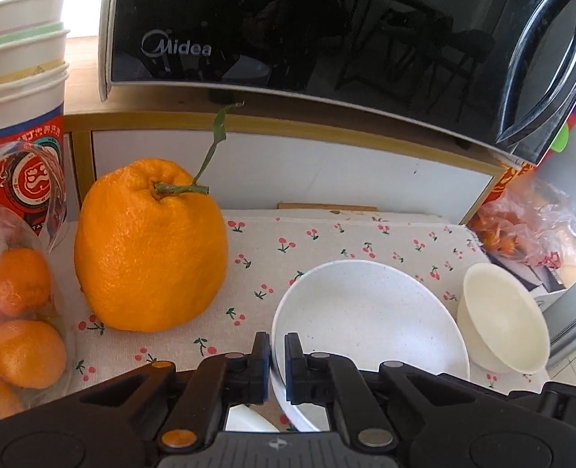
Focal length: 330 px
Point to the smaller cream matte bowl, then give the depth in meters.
(x=507, y=317), 0.269 m

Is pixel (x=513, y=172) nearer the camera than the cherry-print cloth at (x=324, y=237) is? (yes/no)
No

